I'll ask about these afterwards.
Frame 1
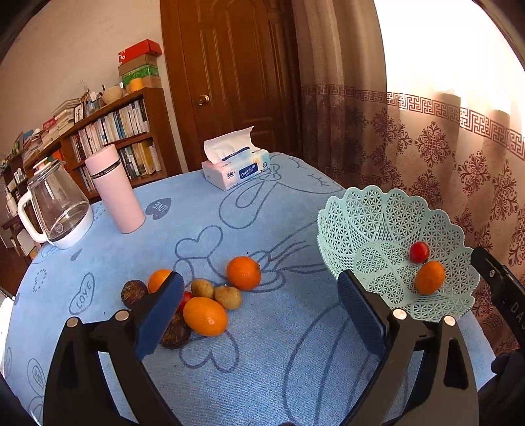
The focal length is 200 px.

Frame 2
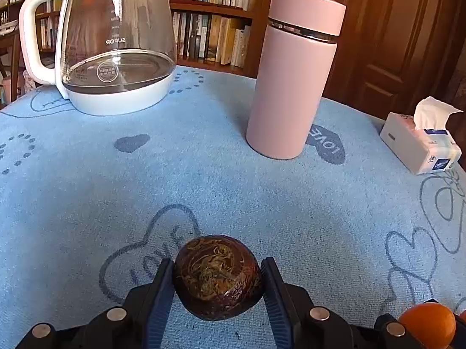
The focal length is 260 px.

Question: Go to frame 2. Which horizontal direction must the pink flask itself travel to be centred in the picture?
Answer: Left.

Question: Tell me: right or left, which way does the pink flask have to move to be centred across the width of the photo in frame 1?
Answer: Right.

